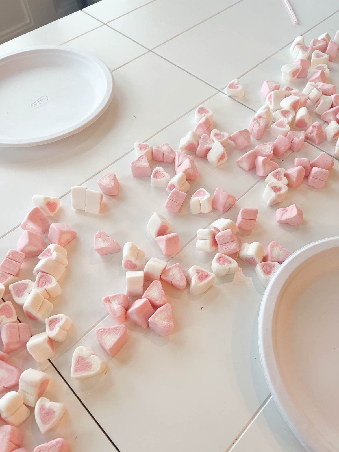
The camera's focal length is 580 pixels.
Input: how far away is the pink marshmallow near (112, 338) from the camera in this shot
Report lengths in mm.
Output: The pink marshmallow near (112, 338) sits about 546mm away.
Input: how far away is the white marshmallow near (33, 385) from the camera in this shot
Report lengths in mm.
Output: The white marshmallow near (33, 385) sits about 512mm away.
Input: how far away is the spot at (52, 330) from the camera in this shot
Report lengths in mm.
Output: The spot at (52, 330) sits about 549mm away.
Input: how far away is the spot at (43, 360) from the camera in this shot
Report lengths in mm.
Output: The spot at (43, 360) sits about 542mm away.
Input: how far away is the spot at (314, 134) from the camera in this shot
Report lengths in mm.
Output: The spot at (314, 134) sits about 720mm away.
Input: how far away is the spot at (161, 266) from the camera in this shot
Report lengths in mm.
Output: The spot at (161, 266) sits about 585mm away.
